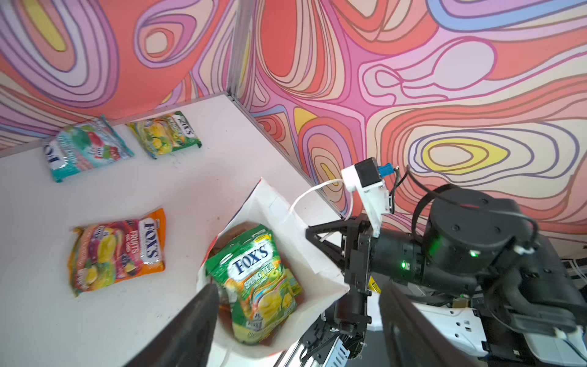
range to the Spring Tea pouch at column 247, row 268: 0.346 m
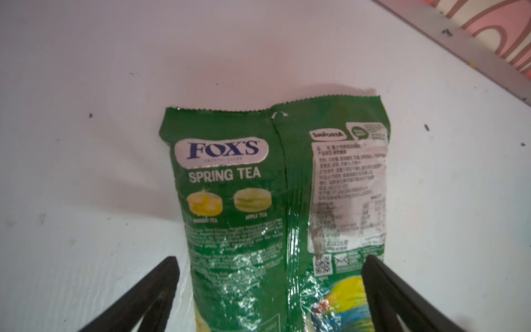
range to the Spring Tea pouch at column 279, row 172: 0.092 m
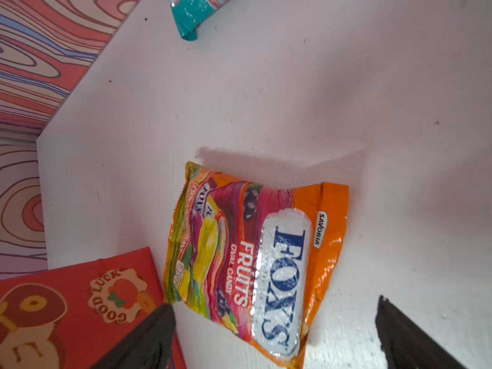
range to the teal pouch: 0.206 m
